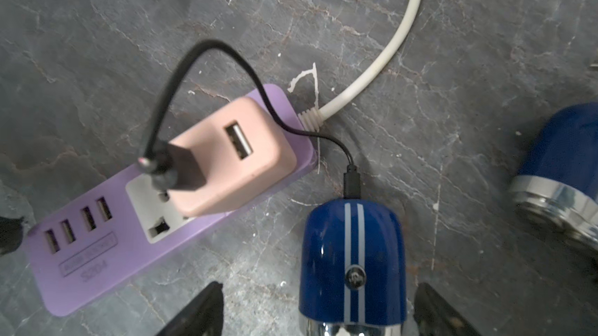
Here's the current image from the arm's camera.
Please report the distance between the lens and the edge-side shaver near (585,181). Report lengths in meters. Leave out the unit. -> 0.113
Please report the distance between the lens and the corded shaver near (352,268). Report lengths in meters. Leave out the unit. -> 0.113
Which way should you move, and how far in each direction, so you point directly at the edge-side shaver near (585,181)? Report lengths in meters. Leave out the unit. Use signs: + is right and down. -> +0.127, -0.028
State whether the corded shaver near (352,268) appears left or right of the gripper. -> right
